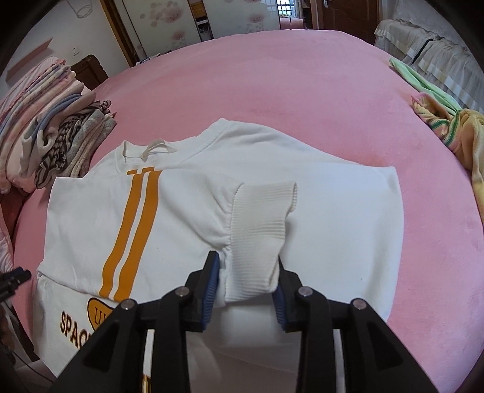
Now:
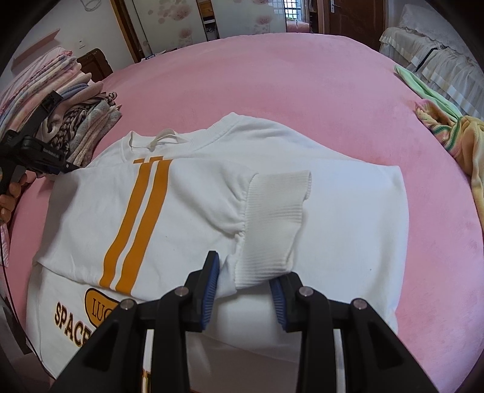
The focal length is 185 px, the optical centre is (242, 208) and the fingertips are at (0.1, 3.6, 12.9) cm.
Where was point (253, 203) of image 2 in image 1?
[238, 216]
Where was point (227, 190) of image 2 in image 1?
[213, 202]
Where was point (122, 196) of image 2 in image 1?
[117, 208]
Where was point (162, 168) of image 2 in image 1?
[152, 180]
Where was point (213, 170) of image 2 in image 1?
[198, 182]
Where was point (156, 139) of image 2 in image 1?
[148, 149]
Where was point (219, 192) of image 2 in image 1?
[205, 204]
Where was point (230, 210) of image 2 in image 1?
[215, 223]
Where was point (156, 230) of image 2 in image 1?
[149, 242]
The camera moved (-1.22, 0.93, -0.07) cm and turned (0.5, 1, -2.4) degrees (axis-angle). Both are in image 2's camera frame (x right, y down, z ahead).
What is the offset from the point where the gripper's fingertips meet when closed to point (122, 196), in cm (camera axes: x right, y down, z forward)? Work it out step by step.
Same point in image 1: (117, 208)
Lens distortion: too large to triangulate
Depth by eye ≈ 17.7 cm
Right of the camera ≈ -13.5 cm
Down from the camera ≈ -1.3 cm
From the fingertips = (right, down, depth) - fingertips = (-13.5, -1.3, 17.7) - (0.1, 3.6, 12.9) = (-13.6, -4.9, 4.8) cm
Would closing now pinch that exact spot? no
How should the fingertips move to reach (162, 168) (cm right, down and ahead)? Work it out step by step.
Same point in image 1: (152, 180)
Lens distortion: too large to triangulate
Depth by eye ≈ 17.5 cm
Right of the camera ≈ -8.3 cm
Down from the camera ≈ -4.1 cm
From the fingertips = (right, down, depth) - fingertips = (-8.3, -4.1, 17.5) - (0.1, 3.6, 12.9) = (-8.4, -7.7, 4.6) cm
Would closing now pinch that exact spot? no
